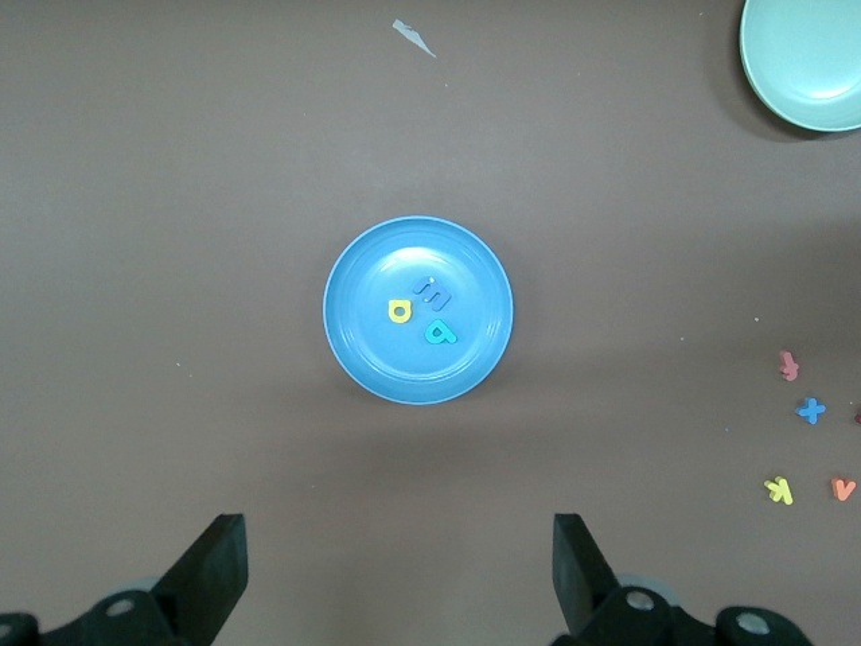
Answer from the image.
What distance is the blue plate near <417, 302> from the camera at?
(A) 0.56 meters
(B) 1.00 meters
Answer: (A)
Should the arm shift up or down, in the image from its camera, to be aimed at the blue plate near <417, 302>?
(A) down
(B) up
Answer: (B)
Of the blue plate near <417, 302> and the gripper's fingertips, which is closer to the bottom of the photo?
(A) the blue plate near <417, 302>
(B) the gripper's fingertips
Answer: (B)
